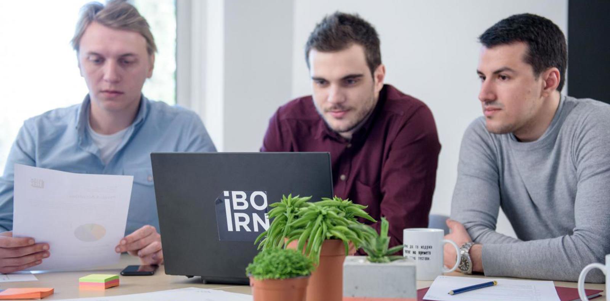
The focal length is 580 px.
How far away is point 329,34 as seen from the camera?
84.6 inches

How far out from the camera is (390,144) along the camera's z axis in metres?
2.09

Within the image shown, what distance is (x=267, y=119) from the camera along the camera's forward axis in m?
3.20

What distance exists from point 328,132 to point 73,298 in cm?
129

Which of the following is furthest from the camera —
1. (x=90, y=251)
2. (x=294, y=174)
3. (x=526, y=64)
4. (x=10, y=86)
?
(x=10, y=86)

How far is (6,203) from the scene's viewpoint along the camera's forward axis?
180 centimetres

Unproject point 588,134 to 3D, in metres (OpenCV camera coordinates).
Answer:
(0.80, -0.04, 1.64)

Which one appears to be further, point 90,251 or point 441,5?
point 441,5

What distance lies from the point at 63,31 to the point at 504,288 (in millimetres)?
2419

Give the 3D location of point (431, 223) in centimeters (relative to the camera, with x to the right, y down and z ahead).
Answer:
(46, 26, 210)

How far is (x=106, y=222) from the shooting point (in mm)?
1328

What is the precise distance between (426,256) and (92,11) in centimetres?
149

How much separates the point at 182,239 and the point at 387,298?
1.72ft

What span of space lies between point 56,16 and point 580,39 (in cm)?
233

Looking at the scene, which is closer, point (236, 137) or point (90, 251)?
point (90, 251)

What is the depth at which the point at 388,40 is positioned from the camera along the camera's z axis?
2.95 metres

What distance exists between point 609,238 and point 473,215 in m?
0.36

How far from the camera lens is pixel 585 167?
5.27 feet

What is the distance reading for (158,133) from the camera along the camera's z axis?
2.10 meters

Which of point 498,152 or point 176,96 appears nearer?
point 498,152

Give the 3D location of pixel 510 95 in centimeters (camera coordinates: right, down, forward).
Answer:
(63, -17, 179)

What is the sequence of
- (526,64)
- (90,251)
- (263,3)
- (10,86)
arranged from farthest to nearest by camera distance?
(263,3) > (10,86) > (526,64) > (90,251)

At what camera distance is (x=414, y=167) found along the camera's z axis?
203 cm
